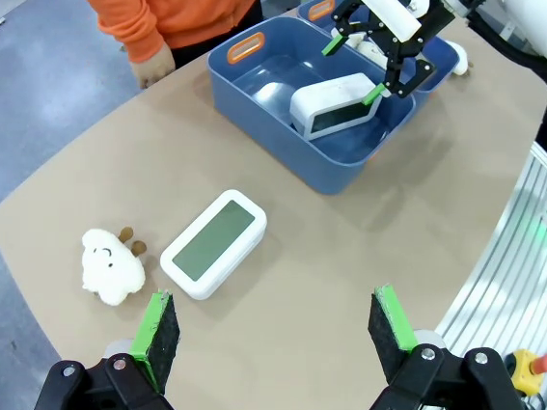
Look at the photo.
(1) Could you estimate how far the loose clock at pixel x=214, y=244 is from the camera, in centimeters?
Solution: 40.8 cm
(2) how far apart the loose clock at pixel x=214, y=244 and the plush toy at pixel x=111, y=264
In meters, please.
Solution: 0.130 m
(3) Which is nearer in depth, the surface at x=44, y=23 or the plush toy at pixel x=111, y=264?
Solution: The plush toy at pixel x=111, y=264
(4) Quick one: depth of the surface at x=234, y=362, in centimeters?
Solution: 39.4 cm
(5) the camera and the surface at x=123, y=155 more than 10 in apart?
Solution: Yes
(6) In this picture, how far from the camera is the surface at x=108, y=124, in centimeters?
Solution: 52.6 cm
